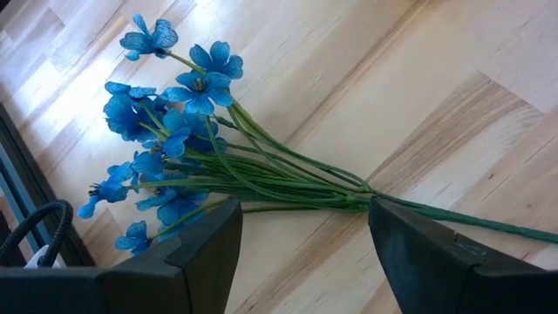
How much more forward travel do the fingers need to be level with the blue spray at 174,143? 63 millimeters.
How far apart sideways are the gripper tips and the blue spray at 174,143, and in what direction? Maybe 73 millimeters to the left.
